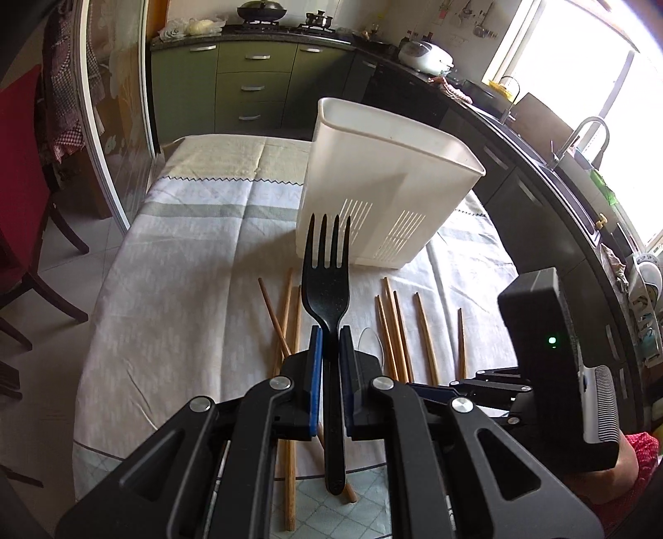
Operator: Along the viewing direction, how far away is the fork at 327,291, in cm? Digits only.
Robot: 13.8
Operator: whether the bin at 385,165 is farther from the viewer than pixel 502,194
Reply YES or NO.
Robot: NO
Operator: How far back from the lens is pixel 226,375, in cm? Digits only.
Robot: 19.4
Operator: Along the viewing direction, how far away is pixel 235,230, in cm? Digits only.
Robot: 27.6
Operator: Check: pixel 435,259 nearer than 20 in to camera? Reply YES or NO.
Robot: YES
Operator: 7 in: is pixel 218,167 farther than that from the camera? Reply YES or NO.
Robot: YES
